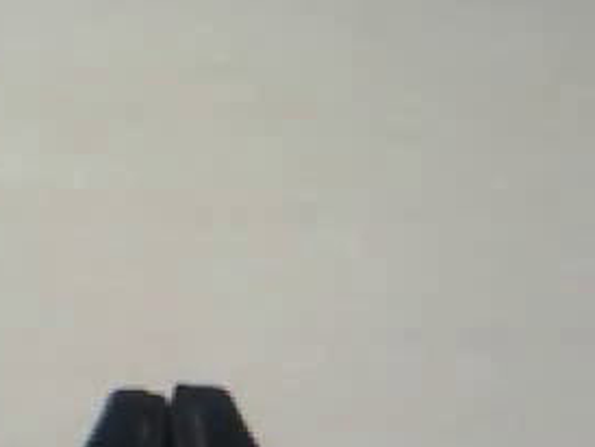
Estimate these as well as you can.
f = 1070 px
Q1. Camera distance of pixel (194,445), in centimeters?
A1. 10.1cm

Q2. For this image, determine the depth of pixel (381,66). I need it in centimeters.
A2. 54.7cm

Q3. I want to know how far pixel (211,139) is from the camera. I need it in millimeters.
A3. 478mm

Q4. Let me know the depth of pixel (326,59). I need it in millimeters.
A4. 547mm

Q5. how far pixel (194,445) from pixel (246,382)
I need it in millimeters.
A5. 266mm

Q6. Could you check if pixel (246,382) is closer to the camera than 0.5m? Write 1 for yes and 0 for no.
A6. 1

